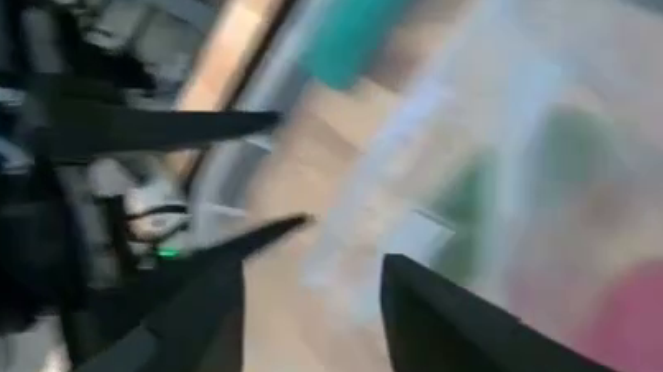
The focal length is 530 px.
nearer the camera, point (543,119) or point (170,354)	point (170,354)
dist point (170,354) to point (222,341) (cm)	1.3
viewer distance to point (326,41) (cm)	38.6
measured distance point (318,336) to point (148,336) (cm)	30.2
point (222,341) or point (318,336) in front	point (222,341)
distance point (326,41) to point (510,68) (cm)	13.6
depth order point (148,336) vs point (510,68) - farther	point (510,68)
